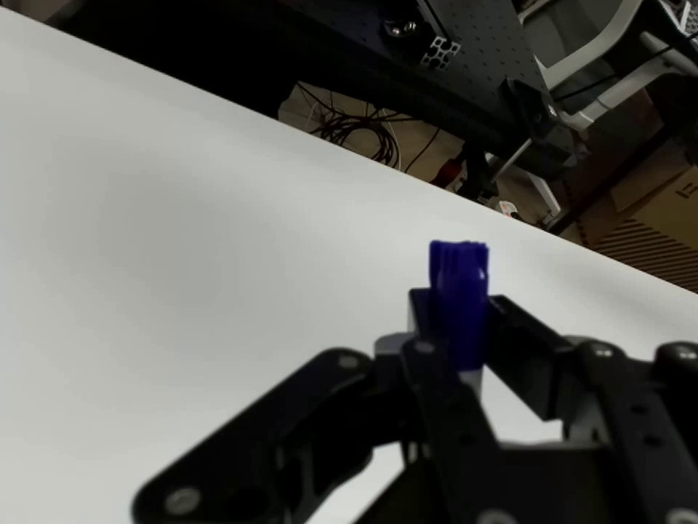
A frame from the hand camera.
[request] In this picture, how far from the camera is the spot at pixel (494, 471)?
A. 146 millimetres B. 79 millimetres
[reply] B. 79 millimetres
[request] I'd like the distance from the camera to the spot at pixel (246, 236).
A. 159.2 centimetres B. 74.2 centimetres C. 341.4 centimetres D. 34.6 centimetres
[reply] D. 34.6 centimetres
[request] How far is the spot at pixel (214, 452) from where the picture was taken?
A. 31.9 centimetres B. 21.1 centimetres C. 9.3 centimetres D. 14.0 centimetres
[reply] C. 9.3 centimetres
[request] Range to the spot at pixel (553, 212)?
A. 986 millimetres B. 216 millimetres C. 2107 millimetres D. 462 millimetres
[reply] C. 2107 millimetres
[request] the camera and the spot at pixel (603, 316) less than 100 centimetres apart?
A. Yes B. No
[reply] A. Yes
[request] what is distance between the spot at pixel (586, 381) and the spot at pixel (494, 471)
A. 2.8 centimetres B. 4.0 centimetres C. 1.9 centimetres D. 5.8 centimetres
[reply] B. 4.0 centimetres
